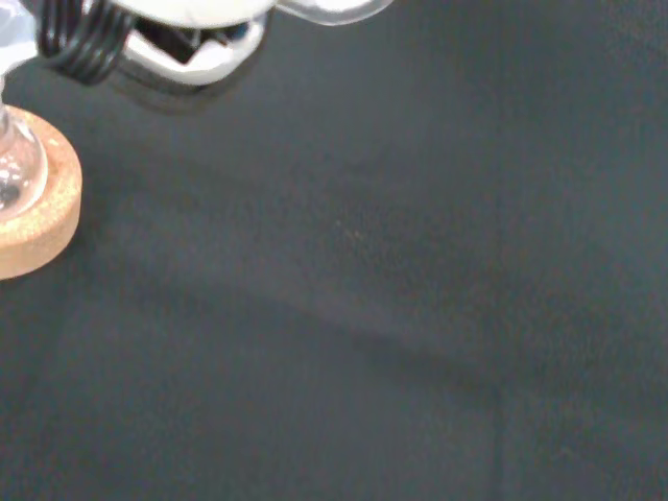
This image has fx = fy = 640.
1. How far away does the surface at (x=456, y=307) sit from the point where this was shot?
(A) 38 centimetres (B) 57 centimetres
A
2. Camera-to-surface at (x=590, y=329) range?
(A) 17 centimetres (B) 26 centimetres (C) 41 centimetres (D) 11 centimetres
C
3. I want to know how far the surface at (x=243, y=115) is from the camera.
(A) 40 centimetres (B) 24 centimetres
A
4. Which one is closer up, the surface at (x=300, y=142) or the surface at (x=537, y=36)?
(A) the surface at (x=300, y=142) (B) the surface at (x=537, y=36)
A
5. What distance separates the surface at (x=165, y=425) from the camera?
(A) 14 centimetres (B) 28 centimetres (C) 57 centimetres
B
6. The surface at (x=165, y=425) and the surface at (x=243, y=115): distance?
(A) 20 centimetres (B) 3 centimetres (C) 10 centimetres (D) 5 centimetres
A
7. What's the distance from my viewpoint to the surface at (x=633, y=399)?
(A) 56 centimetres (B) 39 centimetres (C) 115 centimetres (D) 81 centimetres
B
